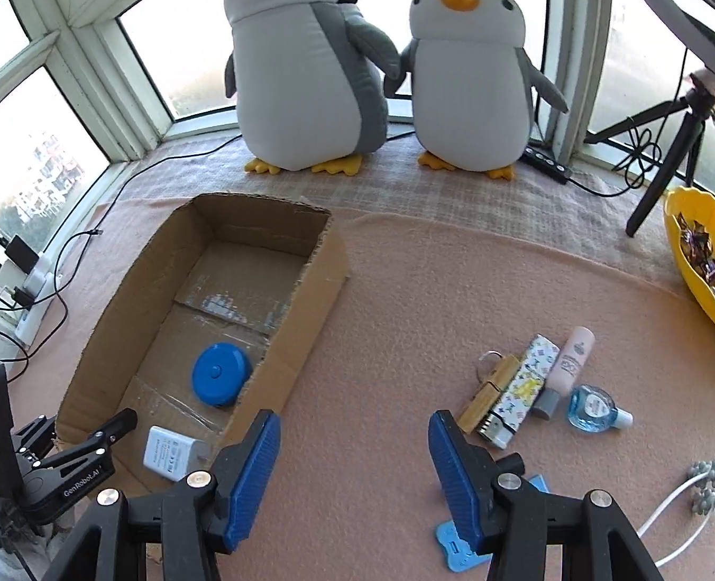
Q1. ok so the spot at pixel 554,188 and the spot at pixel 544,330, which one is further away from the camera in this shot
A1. spot at pixel 554,188

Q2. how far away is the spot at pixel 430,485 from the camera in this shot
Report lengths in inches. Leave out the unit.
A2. 6.8

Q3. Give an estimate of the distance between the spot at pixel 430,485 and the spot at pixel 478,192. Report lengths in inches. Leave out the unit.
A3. 10.5

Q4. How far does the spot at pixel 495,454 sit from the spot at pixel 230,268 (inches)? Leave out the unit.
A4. 10.5

